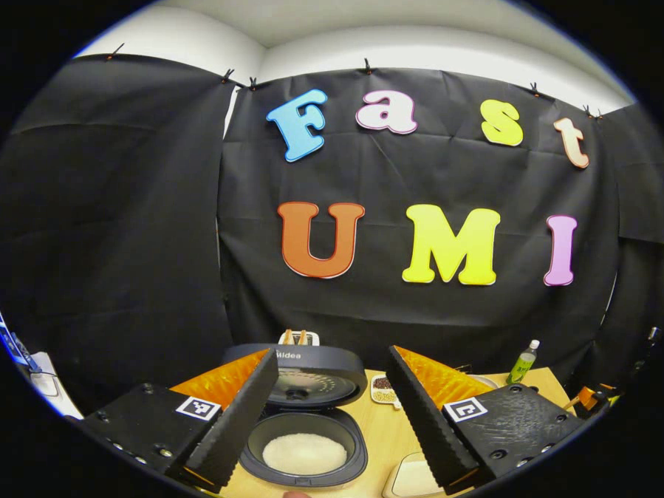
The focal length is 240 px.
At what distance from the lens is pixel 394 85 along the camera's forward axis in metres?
0.719

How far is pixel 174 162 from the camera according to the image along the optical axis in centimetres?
70.3

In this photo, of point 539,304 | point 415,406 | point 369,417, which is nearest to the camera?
point 415,406

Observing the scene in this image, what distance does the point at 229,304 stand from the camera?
0.942 meters

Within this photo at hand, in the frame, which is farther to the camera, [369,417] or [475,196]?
[475,196]

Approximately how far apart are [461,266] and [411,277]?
0.183 meters

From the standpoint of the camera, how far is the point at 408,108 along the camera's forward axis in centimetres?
71.5

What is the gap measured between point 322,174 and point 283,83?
0.592 m

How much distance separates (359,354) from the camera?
802 millimetres

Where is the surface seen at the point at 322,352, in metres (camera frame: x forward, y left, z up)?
(0.260, 0.013, -0.141)

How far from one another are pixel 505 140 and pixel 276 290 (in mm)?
1107

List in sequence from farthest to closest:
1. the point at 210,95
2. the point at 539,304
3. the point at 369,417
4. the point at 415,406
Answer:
the point at 210,95 > the point at 539,304 > the point at 369,417 > the point at 415,406

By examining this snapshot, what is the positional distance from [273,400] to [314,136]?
0.948 meters

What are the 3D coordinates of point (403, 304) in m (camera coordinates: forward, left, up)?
(0.767, -0.246, -0.216)

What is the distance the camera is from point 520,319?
62.7 centimetres

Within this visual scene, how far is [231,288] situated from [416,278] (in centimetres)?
74.4

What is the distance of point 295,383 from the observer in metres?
0.313

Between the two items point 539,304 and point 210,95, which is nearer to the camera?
point 539,304

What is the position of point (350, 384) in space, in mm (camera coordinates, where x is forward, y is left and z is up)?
(301, -25, -232)

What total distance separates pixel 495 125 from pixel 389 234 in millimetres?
659

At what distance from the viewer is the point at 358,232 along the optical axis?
2.646ft

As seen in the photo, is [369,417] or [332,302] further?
[332,302]

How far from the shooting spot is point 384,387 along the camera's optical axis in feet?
1.939
